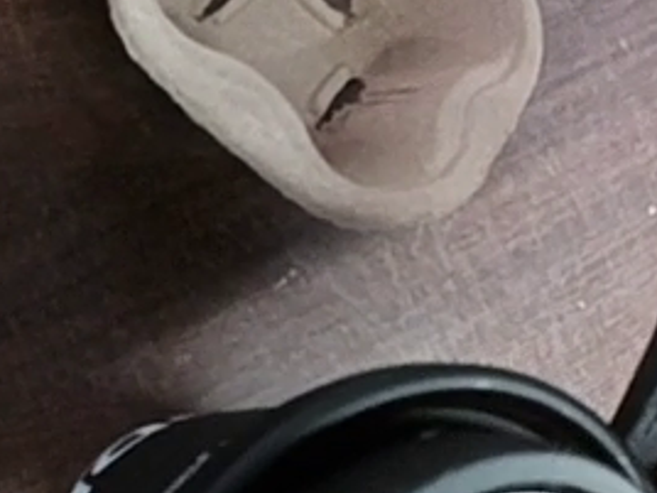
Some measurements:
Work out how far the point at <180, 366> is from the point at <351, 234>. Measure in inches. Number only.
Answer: 2.4
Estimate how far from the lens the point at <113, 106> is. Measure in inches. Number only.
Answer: 7.9
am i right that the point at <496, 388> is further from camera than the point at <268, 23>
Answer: no
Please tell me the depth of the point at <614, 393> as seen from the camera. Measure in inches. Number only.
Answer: 10.8
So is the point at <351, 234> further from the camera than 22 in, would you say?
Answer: no
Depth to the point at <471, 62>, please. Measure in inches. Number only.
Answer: 8.4
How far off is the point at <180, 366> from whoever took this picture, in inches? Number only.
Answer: 7.9
